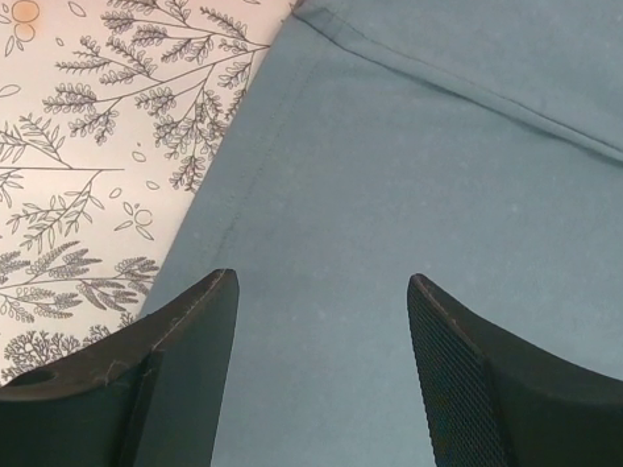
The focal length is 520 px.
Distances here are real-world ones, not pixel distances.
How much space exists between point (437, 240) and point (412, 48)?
0.096 m

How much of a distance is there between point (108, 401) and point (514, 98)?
242mm

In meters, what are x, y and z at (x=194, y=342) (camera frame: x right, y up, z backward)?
(-0.024, -0.023, -0.108)

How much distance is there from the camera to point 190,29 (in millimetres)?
248

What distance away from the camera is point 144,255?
25.0 cm

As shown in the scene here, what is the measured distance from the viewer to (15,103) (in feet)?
0.807

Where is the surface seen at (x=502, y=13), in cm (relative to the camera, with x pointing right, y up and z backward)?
(9.6, 11.0, -25.3)

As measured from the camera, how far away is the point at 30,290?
24.8 cm

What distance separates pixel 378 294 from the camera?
25.4cm

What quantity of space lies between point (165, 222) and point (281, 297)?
0.218ft

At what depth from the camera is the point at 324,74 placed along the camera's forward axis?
0.821 feet

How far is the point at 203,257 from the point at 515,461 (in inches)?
7.93

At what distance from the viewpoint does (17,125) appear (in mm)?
246

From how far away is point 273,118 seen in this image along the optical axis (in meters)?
0.250

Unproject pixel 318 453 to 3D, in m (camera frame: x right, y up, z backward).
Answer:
(0.003, -0.107, -0.255)

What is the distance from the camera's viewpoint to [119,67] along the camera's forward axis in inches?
9.74

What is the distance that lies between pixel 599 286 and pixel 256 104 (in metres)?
0.195

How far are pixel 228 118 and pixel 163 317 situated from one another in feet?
0.522
